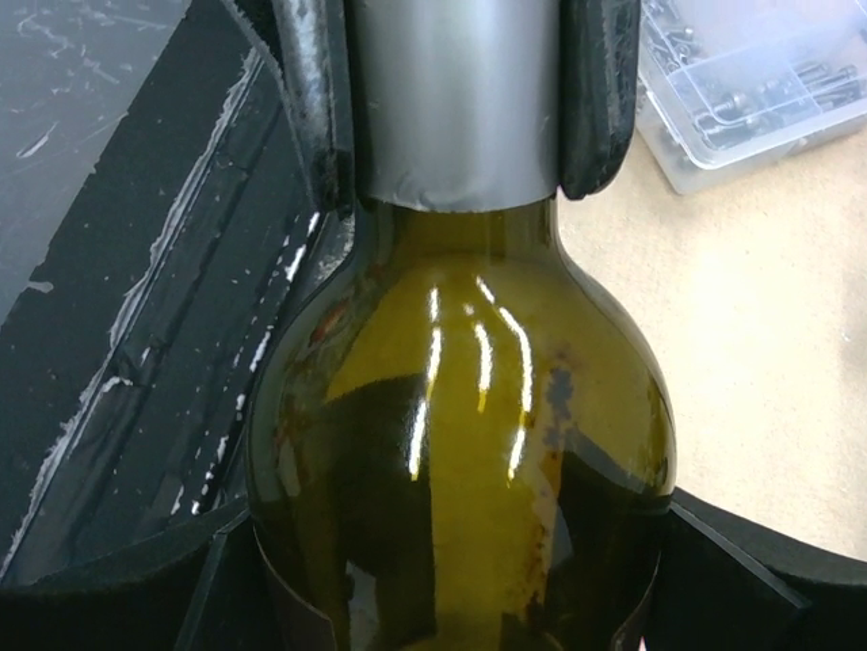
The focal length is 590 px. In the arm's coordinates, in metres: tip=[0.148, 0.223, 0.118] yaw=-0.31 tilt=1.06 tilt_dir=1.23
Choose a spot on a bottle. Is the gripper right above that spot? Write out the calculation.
Bottle: pixel (458, 393)
Spot straight below the gripper: (464, 477)
Gap right in the image: about -0.006 m
Gap up in the image: about 0.004 m
Image right, in the arm's axes = (cos(yaw), sin(yaw)) = (cos(-0.31), sin(-0.31)) = (0.952, -0.305)
Image up, in the arm's axes = (-sin(yaw), cos(yaw)) = (0.305, 0.952)
Move = gap right * image right + gap up * image up = -0.006 * (0.952, -0.305) + 0.004 * (0.305, 0.952) = (-0.004, 0.006) m
Target = tip + move = (0.148, 0.223) + (-0.004, 0.006) = (0.144, 0.229) m
Distance to move = sqrt((-0.004)^2 + 0.006^2) = 0.007 m
Lined up (within 0.02 m)? 0.007 < 0.02, so yes
